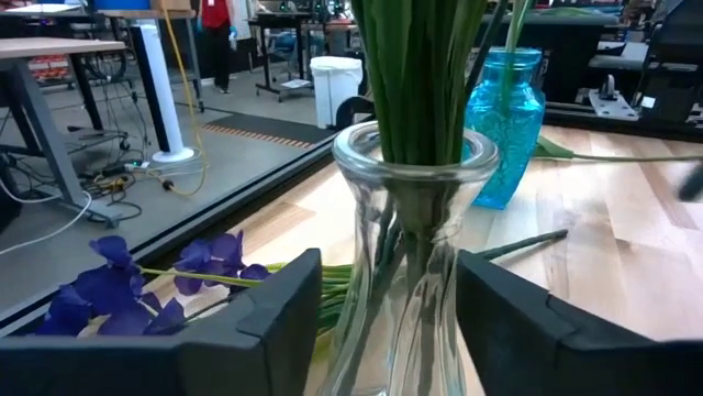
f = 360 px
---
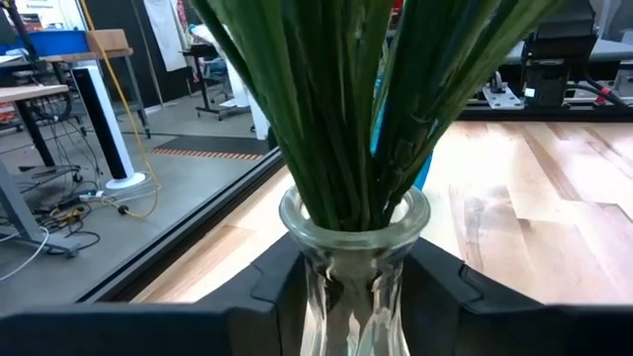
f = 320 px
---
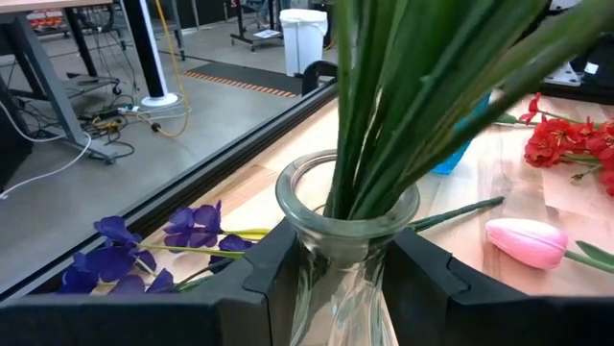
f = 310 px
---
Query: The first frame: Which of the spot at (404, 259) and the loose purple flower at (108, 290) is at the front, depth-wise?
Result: the spot at (404, 259)
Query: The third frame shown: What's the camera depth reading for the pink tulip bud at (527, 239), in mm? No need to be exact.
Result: about 203 millimetres
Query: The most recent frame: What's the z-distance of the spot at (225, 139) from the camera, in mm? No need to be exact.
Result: about 2097 millimetres
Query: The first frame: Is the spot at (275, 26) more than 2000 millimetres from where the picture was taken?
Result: yes
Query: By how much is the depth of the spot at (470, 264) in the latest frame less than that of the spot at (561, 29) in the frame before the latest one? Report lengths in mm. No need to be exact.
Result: 250 millimetres
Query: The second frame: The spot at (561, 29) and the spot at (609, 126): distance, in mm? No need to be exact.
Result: about 161 millimetres
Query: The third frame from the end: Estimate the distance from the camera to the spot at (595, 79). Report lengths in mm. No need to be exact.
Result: about 764 millimetres
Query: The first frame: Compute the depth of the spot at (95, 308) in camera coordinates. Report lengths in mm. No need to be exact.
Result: about 141 millimetres
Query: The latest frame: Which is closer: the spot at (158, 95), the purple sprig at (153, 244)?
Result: the purple sprig at (153, 244)
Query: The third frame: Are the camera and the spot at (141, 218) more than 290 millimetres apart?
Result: no
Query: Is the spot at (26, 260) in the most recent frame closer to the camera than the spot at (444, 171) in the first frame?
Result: no
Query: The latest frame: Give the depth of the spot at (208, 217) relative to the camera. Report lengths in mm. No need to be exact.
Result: about 211 millimetres
